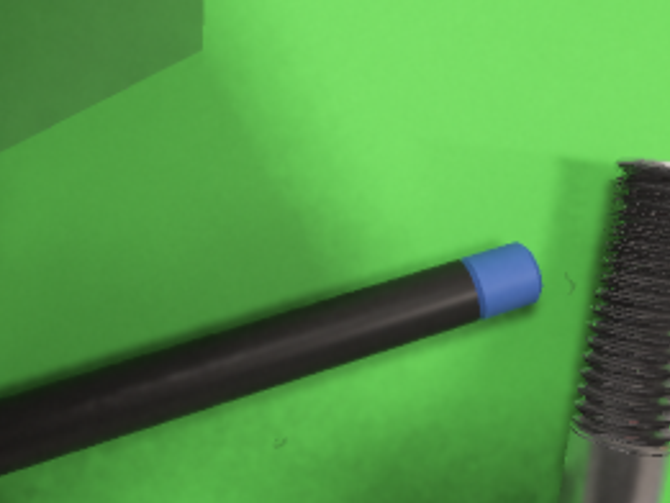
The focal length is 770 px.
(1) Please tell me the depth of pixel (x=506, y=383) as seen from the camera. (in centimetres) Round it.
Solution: 13 cm
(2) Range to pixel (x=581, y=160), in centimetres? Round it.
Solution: 13 cm
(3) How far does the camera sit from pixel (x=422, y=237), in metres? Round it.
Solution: 0.13 m
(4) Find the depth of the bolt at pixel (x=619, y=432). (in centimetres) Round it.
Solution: 12 cm
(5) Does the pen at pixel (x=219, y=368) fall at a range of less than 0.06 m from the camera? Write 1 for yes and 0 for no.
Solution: 0
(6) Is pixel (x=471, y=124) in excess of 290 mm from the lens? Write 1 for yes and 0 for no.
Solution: 0
